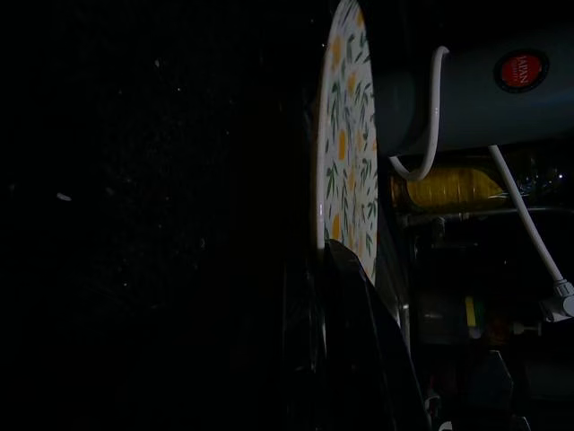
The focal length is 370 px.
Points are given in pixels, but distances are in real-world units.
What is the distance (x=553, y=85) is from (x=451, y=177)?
180 millimetres

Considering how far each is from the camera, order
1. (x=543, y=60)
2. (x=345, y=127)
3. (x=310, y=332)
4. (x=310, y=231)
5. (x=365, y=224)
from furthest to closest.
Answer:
(x=543, y=60) > (x=365, y=224) > (x=345, y=127) > (x=310, y=231) > (x=310, y=332)

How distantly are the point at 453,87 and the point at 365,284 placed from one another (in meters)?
0.358

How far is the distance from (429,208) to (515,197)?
0.108m

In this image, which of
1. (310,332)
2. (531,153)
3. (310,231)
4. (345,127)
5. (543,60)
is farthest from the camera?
(531,153)

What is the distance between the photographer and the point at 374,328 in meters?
0.070

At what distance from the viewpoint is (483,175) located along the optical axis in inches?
19.31

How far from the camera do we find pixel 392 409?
59 mm

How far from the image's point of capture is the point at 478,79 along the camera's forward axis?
36.8 centimetres

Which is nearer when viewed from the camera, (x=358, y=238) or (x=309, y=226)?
(x=309, y=226)

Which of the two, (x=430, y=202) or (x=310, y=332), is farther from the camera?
(x=430, y=202)

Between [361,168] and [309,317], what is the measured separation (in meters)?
0.137

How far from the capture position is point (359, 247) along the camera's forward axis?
0.626ft

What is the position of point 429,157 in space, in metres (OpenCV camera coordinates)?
(0.149, -0.058, 0.387)

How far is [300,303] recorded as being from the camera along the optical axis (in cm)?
7.7

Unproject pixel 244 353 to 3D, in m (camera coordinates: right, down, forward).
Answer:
(-0.008, 0.026, 0.067)

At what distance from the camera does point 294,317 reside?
0.241 ft

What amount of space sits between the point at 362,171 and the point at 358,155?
0.014 m

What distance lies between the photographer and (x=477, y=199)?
0.499 m

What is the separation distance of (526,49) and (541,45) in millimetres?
12

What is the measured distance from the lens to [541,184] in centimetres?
46.6

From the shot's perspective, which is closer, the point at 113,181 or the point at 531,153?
the point at 113,181

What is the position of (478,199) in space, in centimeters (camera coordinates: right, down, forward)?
(26.1, -1.7, 49.9)
